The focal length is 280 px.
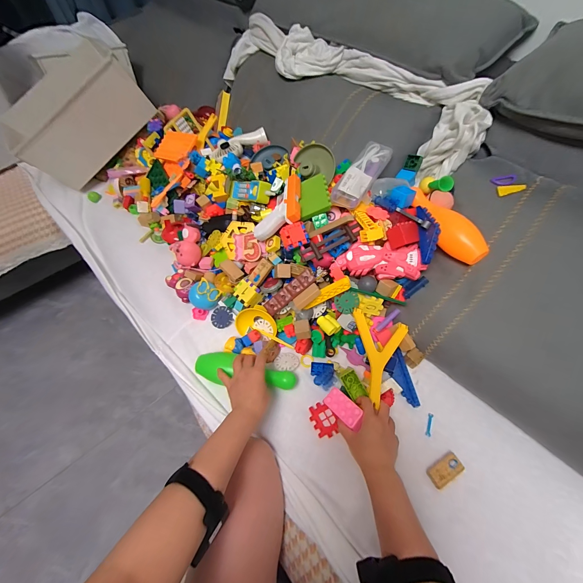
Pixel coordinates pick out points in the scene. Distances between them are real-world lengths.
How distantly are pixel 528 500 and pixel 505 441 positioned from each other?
87mm

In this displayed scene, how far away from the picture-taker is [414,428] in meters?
0.527

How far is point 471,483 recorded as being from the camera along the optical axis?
0.467 meters

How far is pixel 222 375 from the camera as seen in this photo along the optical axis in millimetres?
518

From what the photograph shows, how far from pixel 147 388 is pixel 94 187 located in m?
0.702

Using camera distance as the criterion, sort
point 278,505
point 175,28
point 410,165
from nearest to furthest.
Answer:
point 278,505 → point 410,165 → point 175,28

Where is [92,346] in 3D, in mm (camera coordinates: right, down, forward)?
(-781, 216, 1092)

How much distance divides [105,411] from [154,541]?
827 mm

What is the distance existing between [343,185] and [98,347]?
3.608 ft

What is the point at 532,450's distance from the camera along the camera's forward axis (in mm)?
511

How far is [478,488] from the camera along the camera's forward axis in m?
0.463

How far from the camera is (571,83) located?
45.8cm

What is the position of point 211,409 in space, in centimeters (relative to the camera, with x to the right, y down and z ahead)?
(-16.4, 24.0, 56.6)

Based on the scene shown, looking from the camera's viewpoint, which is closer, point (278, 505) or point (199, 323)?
point (278, 505)

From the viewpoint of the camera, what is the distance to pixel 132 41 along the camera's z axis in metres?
1.146

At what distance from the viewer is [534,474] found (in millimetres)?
484

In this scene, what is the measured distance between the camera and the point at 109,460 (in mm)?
845

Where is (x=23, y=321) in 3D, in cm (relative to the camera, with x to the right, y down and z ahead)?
(-107.1, 12.1, 111.4)

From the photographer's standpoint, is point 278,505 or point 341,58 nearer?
point 278,505

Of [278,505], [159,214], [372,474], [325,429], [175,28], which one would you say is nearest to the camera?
[372,474]

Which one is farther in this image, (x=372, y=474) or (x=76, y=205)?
(x=76, y=205)

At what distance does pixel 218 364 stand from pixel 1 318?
1.106 meters

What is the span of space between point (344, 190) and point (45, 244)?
98.8 cm
